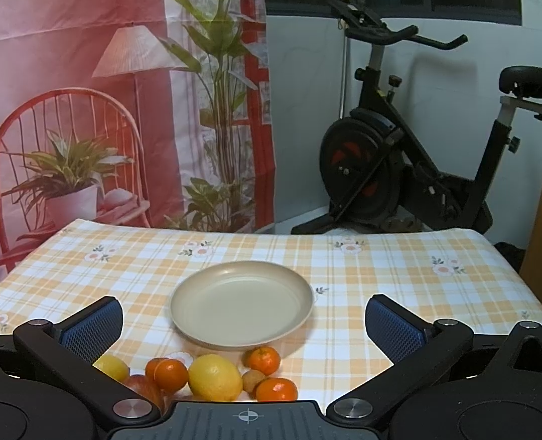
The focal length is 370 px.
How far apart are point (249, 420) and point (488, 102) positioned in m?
1.560

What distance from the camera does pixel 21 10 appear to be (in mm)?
581

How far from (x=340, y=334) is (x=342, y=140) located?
126.5 centimetres

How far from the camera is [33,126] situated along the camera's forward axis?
0.697 metres

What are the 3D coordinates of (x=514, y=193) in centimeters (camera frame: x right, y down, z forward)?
(98.1, -9.9, 127.6)

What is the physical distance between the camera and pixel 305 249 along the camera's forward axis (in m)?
0.671

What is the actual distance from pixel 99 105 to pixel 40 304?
50.9 cm

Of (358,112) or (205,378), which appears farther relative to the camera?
(358,112)

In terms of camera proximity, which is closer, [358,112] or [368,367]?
[368,367]

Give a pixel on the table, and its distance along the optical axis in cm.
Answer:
(412, 277), 56.9 cm

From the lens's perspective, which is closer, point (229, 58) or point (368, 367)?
point (368, 367)

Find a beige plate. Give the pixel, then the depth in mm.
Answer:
(242, 304), 527 mm

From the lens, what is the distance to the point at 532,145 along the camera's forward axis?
115.8 centimetres

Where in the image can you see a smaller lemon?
(112, 367)

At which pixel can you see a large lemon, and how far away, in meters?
[215,377], 0.353 meters

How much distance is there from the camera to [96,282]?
58.1 centimetres

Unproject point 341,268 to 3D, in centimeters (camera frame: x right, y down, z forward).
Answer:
(11.5, 8.0, 60.7)

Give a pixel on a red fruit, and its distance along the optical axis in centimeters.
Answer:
[147, 387], 33.1 centimeters

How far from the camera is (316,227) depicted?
1.732 m

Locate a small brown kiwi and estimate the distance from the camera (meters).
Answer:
(252, 378), 0.381 meters

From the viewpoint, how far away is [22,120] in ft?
2.207

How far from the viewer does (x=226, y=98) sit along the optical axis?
1097 millimetres

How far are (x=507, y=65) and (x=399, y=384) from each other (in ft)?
4.983
